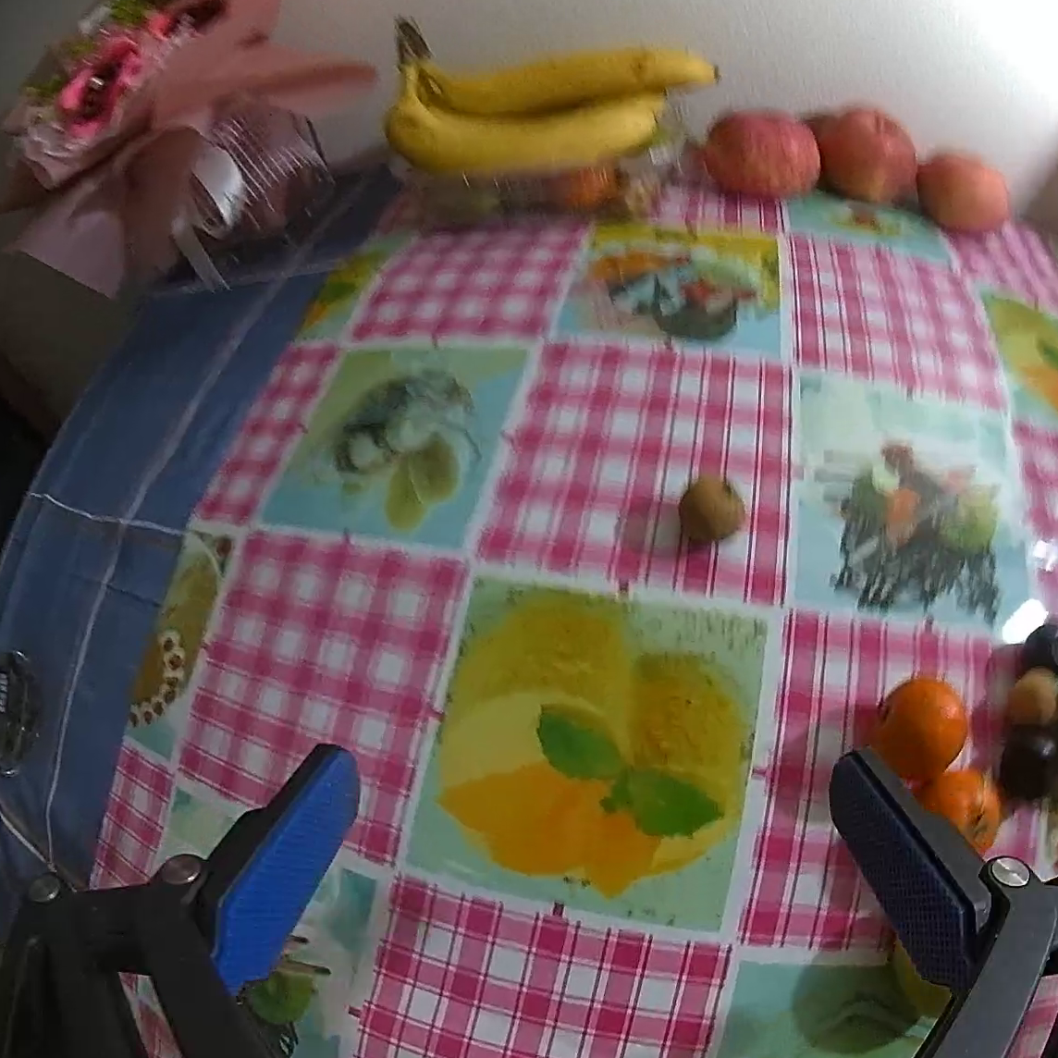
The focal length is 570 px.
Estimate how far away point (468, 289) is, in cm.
29.1
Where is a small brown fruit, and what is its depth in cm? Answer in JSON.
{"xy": [710, 509], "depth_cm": 20.0}
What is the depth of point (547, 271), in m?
0.290
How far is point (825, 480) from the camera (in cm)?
22.5
